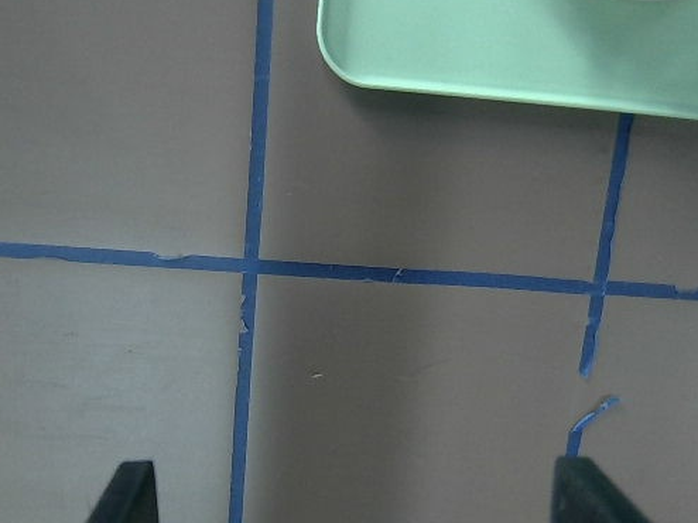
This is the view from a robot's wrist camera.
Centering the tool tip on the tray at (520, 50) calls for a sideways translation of 0.12 meters to the right.
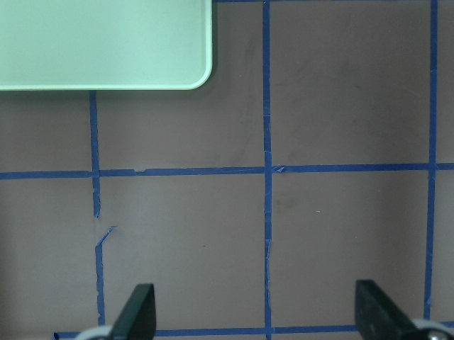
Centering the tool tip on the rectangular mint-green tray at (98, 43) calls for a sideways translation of 0.19 meters to the left.
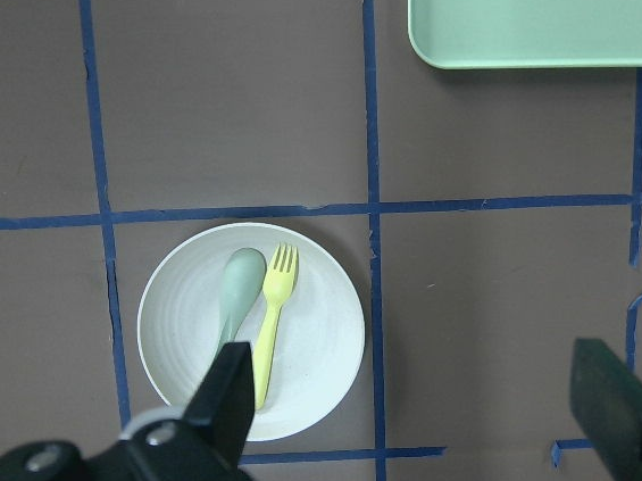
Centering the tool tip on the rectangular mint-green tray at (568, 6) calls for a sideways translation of 0.15 meters to the right.
